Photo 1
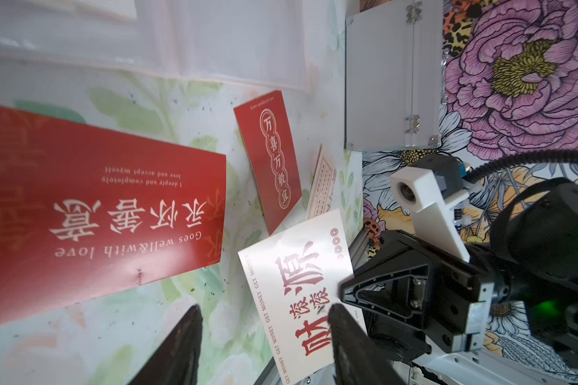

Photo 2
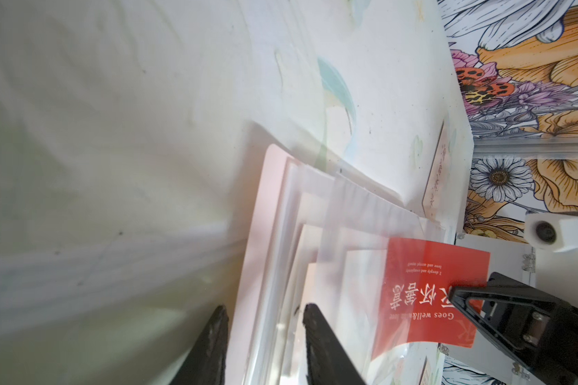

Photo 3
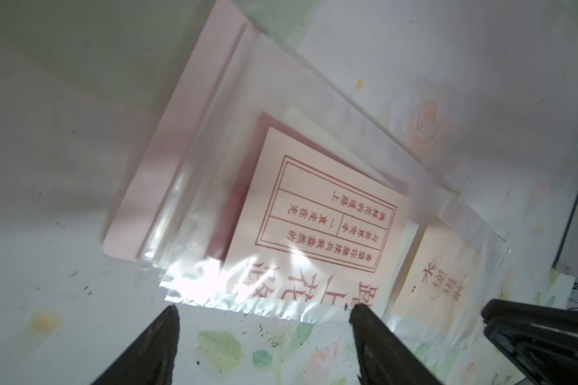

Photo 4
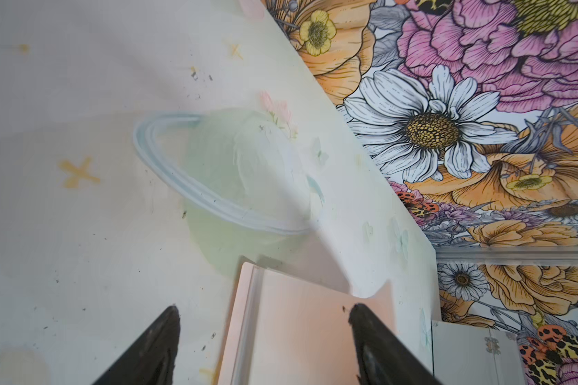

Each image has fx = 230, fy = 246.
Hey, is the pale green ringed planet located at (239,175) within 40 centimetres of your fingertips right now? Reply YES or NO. YES
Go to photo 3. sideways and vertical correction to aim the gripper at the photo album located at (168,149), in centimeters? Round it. left by 6 / up by 5
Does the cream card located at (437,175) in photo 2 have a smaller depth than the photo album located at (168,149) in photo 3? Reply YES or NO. NO
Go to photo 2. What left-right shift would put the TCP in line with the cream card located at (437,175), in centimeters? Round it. right by 26
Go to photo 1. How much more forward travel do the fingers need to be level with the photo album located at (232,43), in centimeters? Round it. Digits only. 18
